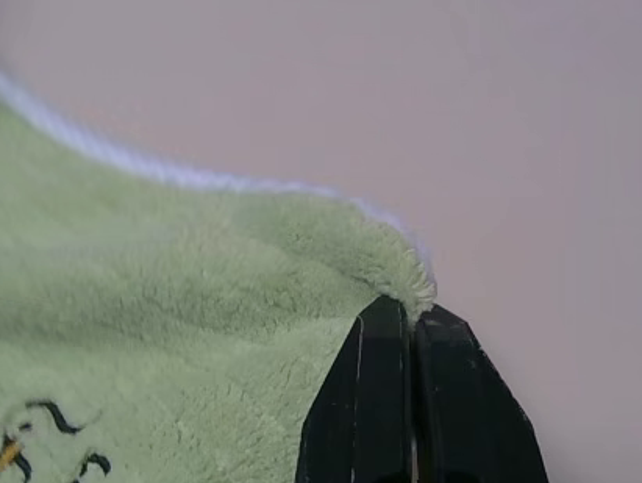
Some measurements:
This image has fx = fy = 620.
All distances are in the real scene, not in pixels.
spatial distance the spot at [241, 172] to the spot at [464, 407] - 16.5 cm
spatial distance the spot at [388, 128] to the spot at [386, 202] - 4.2 cm
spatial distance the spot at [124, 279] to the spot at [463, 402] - 11.2 cm
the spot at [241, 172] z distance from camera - 23.9 cm
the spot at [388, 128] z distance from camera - 26.2 cm
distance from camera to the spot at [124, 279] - 17.3 cm
